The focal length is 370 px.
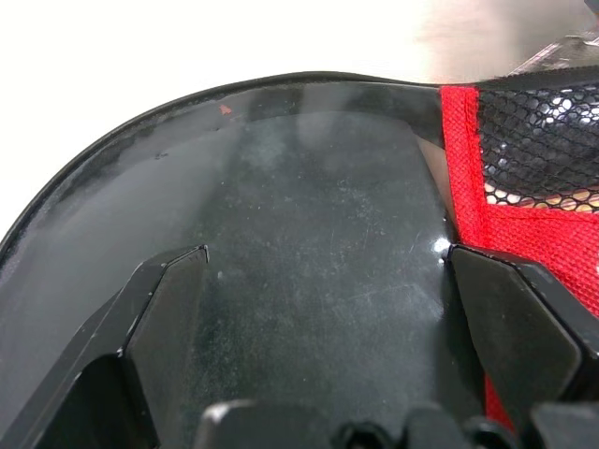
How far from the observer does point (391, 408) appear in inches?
3.44

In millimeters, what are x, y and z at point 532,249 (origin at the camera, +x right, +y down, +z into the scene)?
(64, 6, 100)

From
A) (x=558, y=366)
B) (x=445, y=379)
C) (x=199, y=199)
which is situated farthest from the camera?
(x=199, y=199)

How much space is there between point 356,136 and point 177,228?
6.9cm

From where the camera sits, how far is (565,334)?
0.205ft

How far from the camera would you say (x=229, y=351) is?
99mm

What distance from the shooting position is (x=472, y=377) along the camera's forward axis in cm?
8.8

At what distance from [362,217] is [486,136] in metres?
0.046

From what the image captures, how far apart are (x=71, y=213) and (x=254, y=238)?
6.4 centimetres

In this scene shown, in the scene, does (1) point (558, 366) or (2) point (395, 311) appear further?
(2) point (395, 311)

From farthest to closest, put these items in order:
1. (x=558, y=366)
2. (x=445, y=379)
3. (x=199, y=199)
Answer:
(x=199, y=199) > (x=445, y=379) > (x=558, y=366)

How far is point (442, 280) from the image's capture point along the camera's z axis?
10.5 cm

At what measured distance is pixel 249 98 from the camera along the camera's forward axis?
143 millimetres

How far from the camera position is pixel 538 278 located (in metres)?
0.074

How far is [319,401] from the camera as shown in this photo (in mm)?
90

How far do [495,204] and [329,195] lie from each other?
0.050 meters

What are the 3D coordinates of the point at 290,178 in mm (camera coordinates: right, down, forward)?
(-3, -16, 126)

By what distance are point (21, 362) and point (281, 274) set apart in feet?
0.246

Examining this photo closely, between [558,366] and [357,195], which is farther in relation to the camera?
[357,195]

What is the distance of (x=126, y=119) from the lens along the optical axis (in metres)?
0.159

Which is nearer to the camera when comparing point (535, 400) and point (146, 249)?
point (535, 400)

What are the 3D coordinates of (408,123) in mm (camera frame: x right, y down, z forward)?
(39, -36, 129)

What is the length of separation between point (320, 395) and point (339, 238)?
45 mm
